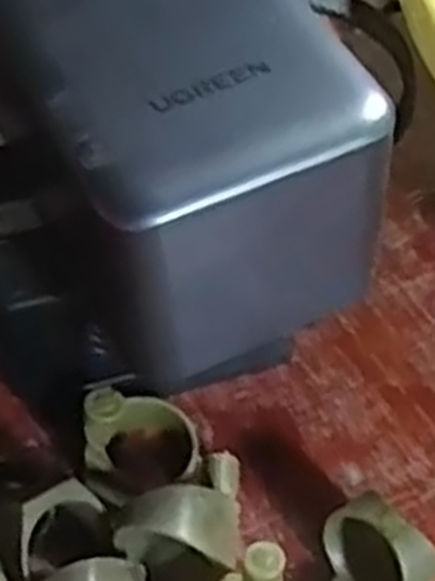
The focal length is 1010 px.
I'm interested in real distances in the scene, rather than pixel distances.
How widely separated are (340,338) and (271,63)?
100mm

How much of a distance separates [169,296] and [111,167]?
26mm

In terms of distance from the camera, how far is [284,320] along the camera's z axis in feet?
0.622

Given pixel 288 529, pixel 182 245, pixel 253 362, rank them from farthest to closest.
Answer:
pixel 253 362, pixel 288 529, pixel 182 245

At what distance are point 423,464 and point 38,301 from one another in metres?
0.097

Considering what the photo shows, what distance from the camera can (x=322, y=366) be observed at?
0.251 m

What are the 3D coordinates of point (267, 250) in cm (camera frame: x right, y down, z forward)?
(0.8, -0.7, 17.2)

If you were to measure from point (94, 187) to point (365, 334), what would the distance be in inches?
4.54

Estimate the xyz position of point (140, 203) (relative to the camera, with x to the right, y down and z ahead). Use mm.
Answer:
(-12, -13, 158)

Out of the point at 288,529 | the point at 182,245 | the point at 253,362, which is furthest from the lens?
the point at 253,362

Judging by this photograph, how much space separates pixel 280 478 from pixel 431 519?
35 millimetres

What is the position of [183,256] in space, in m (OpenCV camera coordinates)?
(-0.006, -0.006, 0.166)

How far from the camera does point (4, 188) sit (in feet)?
0.754

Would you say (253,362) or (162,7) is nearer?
(162,7)

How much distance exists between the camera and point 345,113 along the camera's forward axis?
16.8cm

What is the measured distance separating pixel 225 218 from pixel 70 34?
0.046 metres

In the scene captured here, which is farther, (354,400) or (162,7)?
(354,400)

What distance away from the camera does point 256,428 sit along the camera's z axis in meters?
0.243

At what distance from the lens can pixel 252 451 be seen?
239 mm

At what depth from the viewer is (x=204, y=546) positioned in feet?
0.674

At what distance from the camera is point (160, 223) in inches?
6.20

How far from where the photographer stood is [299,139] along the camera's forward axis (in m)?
0.164
